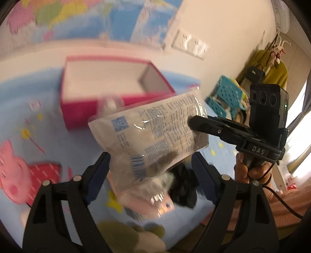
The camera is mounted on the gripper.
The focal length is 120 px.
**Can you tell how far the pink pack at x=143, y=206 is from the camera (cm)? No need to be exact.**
~15 centimeters

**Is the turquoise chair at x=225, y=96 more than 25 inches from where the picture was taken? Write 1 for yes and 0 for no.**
1

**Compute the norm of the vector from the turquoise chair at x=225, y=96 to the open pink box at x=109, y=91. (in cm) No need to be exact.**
~85 centimeters

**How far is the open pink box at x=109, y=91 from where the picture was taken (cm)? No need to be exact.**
~35 centimeters

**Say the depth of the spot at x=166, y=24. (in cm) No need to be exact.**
~33 centimeters

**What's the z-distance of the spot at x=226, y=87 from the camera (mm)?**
~763 millimeters

